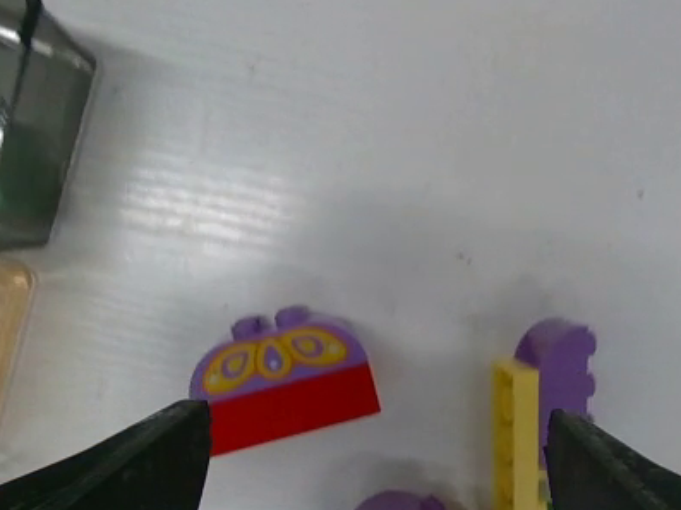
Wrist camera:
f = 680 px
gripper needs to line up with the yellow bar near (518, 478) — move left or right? right
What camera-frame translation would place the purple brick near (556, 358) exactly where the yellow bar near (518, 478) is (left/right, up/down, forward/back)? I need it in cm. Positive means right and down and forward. [-1.3, +4.5, +0.6]
